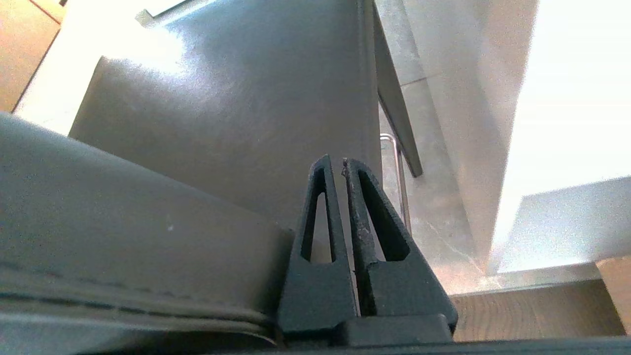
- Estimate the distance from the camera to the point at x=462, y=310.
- Around 581mm.
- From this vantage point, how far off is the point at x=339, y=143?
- About 204mm.
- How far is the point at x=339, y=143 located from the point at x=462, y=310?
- Straight line: 525mm.
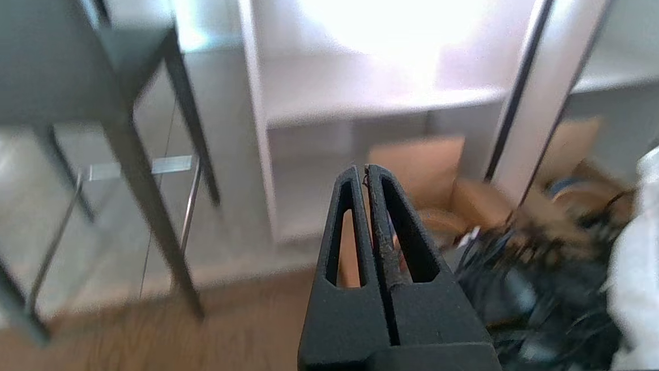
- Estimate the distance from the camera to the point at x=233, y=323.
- Around 794mm.
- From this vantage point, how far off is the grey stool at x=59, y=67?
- About 461mm.
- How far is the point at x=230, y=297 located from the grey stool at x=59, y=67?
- Straight line: 567mm.
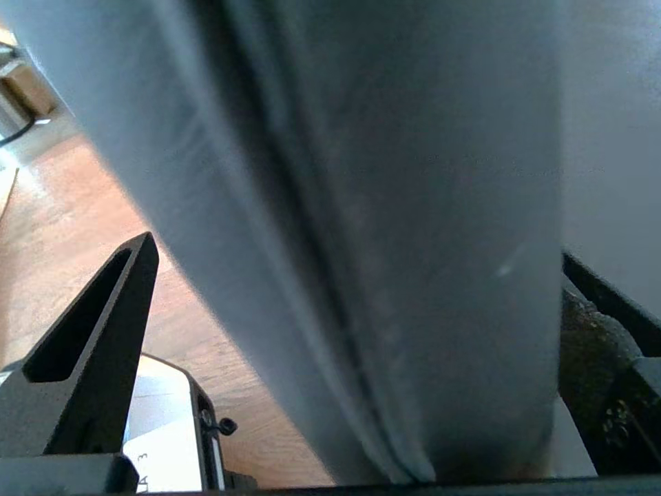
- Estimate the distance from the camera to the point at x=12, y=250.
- Around 1269mm.
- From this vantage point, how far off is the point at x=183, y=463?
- About 502mm.
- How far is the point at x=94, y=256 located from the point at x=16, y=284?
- Straight line: 241mm.
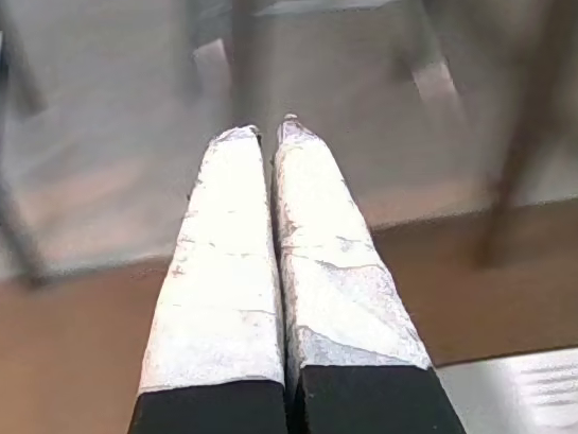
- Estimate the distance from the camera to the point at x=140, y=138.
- Around 1044mm.
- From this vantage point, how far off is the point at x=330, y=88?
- About 1132mm.
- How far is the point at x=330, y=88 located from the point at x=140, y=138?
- Straight line: 319mm.
